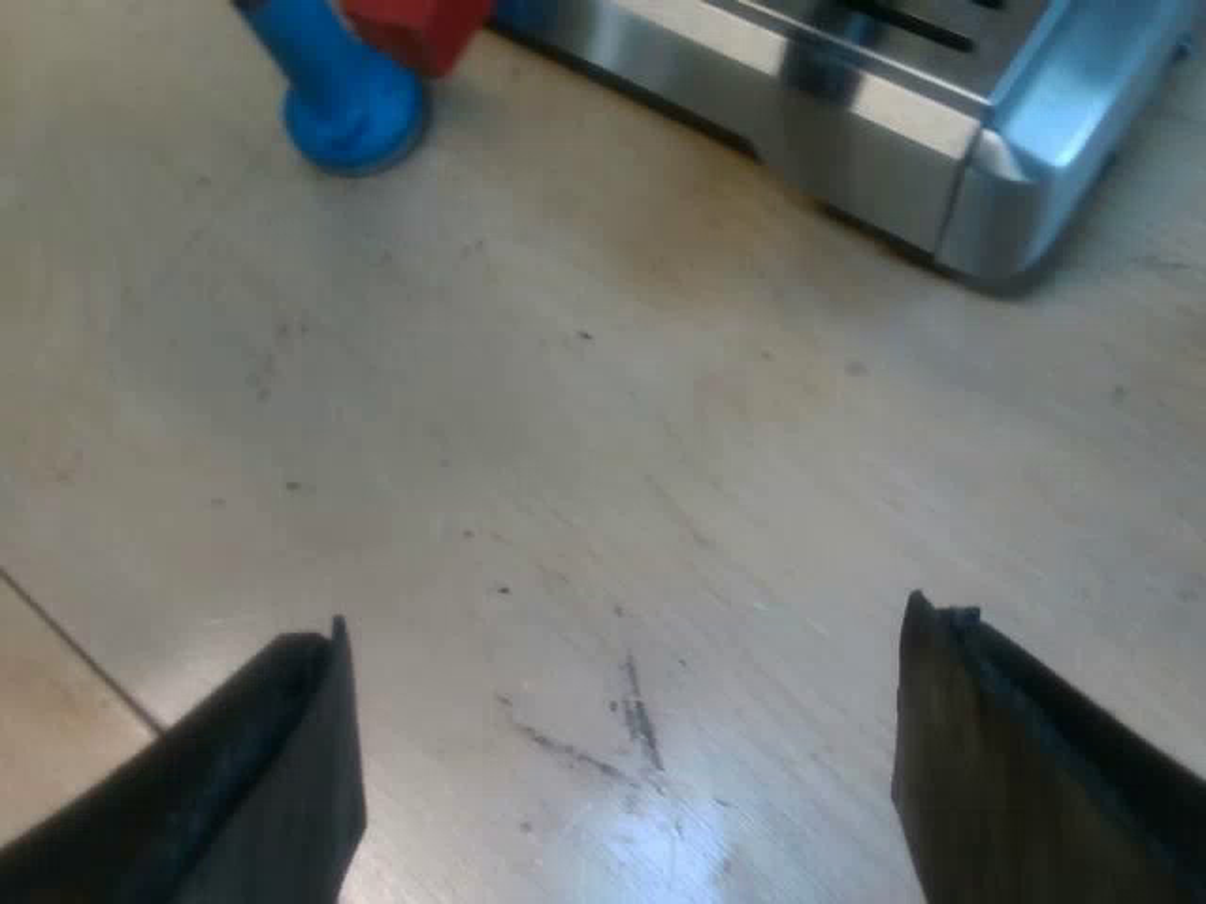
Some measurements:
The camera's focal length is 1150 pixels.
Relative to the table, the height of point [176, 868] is 24.5 cm.
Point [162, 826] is 24.4 cm above the table.
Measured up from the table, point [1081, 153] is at 4.8 cm.
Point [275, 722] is 22.8 cm above the table.
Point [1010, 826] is 21.2 cm above the table.
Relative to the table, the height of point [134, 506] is 0.0 cm.
